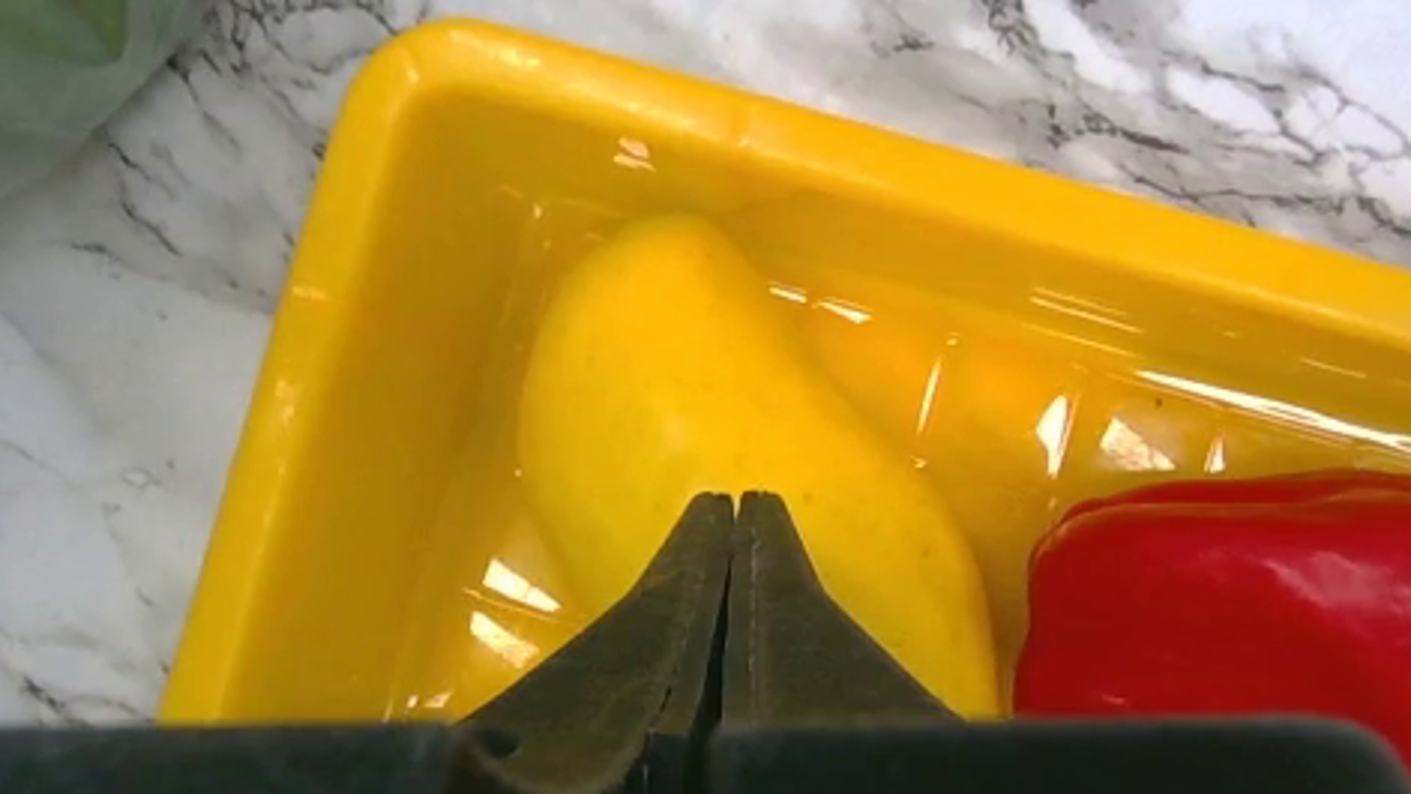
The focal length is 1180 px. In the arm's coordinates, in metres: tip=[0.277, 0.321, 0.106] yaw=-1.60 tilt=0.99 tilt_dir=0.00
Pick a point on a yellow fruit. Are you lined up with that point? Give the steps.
Yellow fruit: pixel (675, 388)
Where the gripper would land if lowered vertically: (782, 515)
Offset right in the picture ≈ -0.014 m
Offset up in the picture ≈ 0.021 m
Picture right, in the arm's axes = (cos(yaw), sin(yaw)) = (cos(-1.60), sin(-1.60)) = (-0.029, -1.000)
Picture up, in the arm's axes = (-sin(yaw), cos(yaw)) = (1.000, -0.029)
Move = offset right · picture right + offset up · picture up = -0.014 · (-0.029, -1.000) + 0.021 · (1.000, -0.029) = (0.021, 0.013) m
New position = tip + move = (0.277, 0.321) + (0.021, 0.013) = (0.298, 0.334) m
Length of the move = √(0.021² + 0.013²) = 0.025 m
Lined up (within 0.02 m)? 0.025 ≥ 0.02, so no
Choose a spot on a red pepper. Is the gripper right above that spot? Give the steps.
Red pepper: pixel (1409, 606)
Where the gripper would land if lowered vertically: (782, 515)
Offset right in the picture ≈ 0.092 m
Offset up in the picture ≈ -0.014 m
Picture right, in the arm's axes = (cos(yaw), sin(yaw)) = (cos(-1.60), sin(-1.60)) = (-0.029, -1.000)
Picture up, in the arm's axes = (-sin(yaw), cos(yaw)) = (1.000, -0.029)
Move = offset right · picture right + offset up · picture up = 0.092 · (-0.029, -1.000) + (-0.014) · (1.000, -0.029) = (-0.017, -0.092) m
New position = tip + move = (0.277, 0.321) + (-0.017, -0.092) = (0.260, 0.229) m
Length of the move = √((-0.017)² + (-0.092)²) = 0.094 m
Lined up (within 0.02 m)? 0.094 ≥ 0.02, so no
